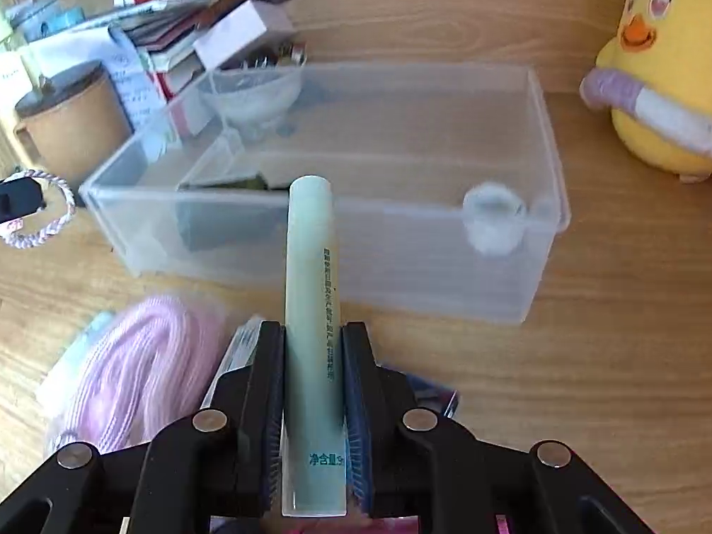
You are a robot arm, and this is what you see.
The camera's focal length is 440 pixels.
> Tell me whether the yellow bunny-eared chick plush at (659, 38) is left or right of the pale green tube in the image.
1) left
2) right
2
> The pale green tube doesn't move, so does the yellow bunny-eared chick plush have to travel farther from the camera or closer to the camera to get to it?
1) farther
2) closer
2
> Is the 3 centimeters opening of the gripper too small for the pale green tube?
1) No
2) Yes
1
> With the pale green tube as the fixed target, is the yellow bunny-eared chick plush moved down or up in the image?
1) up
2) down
2
